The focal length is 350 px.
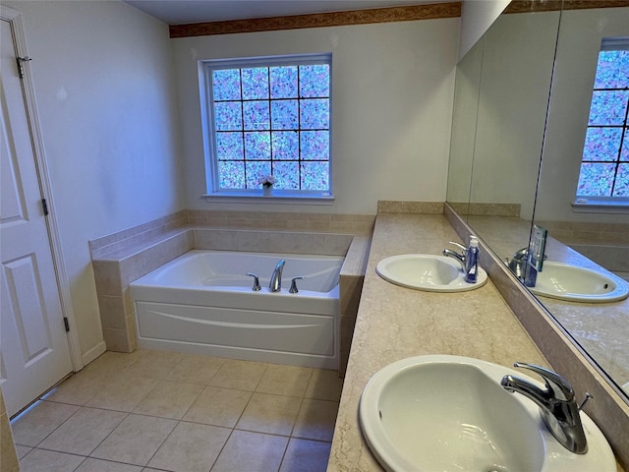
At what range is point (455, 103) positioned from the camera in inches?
109

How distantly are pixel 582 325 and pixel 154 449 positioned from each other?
180 cm

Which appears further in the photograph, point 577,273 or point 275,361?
point 275,361

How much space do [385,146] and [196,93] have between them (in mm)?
1815

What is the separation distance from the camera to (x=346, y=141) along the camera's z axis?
306 centimetres

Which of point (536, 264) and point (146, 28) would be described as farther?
point (146, 28)

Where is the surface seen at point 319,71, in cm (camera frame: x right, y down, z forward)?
(5, -146, 308)

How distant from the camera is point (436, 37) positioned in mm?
2734

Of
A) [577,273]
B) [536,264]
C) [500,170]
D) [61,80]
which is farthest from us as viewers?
[61,80]

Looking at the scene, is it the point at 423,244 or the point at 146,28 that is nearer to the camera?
the point at 423,244

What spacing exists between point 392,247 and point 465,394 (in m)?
1.21

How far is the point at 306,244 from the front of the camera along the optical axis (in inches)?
124

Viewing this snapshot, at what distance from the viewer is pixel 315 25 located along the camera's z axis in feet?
9.43

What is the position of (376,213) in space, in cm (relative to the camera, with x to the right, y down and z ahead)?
(56, -20, 313)

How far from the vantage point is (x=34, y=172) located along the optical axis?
75.2 inches

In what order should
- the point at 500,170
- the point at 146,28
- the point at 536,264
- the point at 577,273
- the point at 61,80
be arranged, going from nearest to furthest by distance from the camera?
the point at 577,273
the point at 536,264
the point at 500,170
the point at 61,80
the point at 146,28

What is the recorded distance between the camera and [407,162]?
3.00m

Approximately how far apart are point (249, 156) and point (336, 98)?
1.01m

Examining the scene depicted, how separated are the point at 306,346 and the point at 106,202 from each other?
171 cm

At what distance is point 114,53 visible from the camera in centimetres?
247

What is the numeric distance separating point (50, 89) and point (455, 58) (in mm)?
2796

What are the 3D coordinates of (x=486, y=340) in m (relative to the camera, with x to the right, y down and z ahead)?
(0.51, 0.31, 1.04)

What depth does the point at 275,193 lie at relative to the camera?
133 inches
